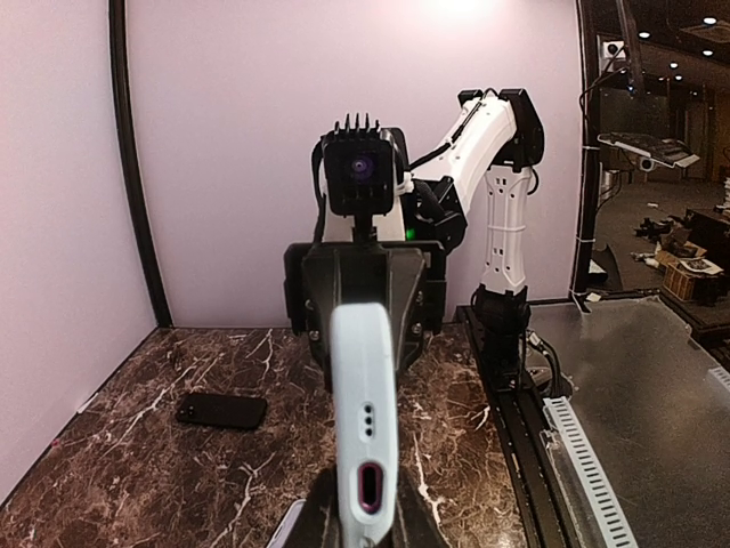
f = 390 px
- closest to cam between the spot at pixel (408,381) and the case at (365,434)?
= case at (365,434)
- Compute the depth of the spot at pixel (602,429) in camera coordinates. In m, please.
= 0.457
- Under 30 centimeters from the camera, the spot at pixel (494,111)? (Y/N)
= N
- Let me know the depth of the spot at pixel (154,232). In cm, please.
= 86.2
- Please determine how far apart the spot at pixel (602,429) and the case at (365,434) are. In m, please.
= 0.545
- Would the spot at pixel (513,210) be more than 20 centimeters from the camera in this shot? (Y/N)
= Y
